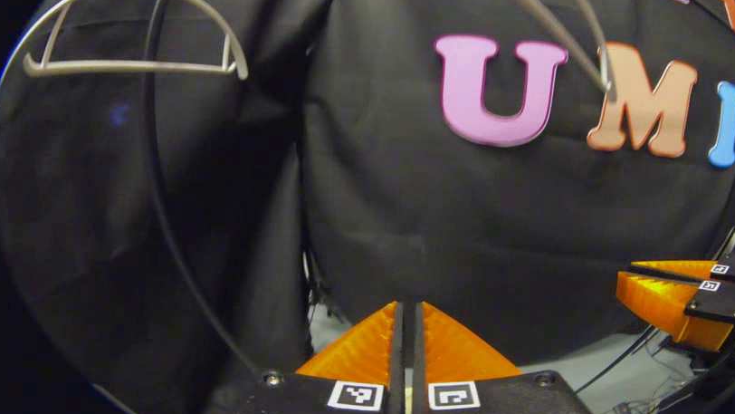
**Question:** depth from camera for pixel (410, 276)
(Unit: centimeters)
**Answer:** 68.0 cm.

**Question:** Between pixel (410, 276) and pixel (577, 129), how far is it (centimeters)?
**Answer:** 55.2 cm.

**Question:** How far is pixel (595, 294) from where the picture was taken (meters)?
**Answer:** 0.552 m.

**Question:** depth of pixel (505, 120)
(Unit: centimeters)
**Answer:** 53.4 cm.

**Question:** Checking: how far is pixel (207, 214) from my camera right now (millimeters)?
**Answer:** 489 mm.

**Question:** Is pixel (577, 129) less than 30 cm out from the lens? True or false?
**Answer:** False.

